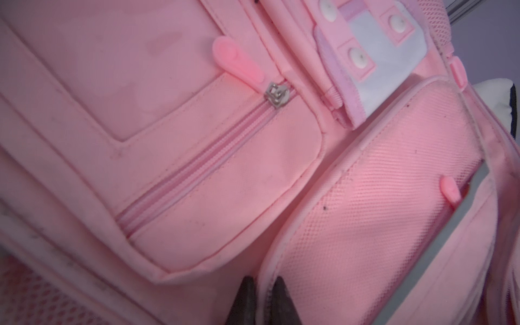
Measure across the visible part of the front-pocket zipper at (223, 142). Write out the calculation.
Actual span: about 10.4 cm
Edges: (122, 231), (288, 87)
Span in the image = sqrt((288 - 122)^2 + (231 - 87)^2) = 220 px
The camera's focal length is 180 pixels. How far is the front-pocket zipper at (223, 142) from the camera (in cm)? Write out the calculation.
Depth = focal length * actual span / span in the image = 180 * 10.4 / 220 = 8.5 cm
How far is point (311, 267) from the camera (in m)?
0.10
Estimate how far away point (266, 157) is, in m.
0.10
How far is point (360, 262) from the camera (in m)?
0.11
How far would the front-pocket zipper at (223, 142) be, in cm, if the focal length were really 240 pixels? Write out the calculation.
Depth = focal length * actual span / span in the image = 240 * 10.4 / 220 = 11.3 cm
